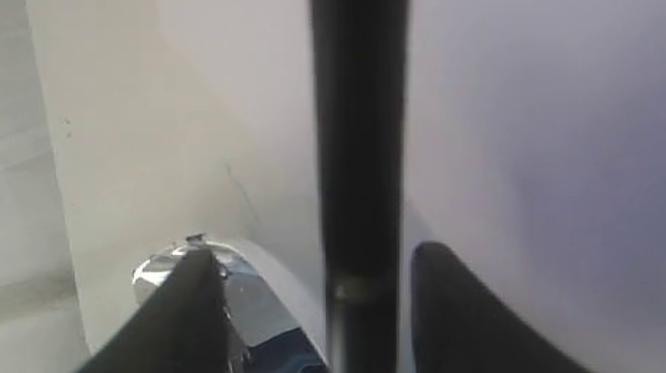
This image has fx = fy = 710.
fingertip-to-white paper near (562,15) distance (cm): 6.2
